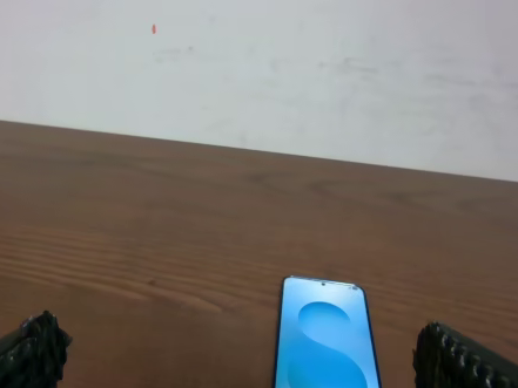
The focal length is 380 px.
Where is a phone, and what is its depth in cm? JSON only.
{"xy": [327, 380], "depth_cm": 26.5}
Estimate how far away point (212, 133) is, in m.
0.616
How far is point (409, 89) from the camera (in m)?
0.546
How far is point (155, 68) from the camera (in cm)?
57.5
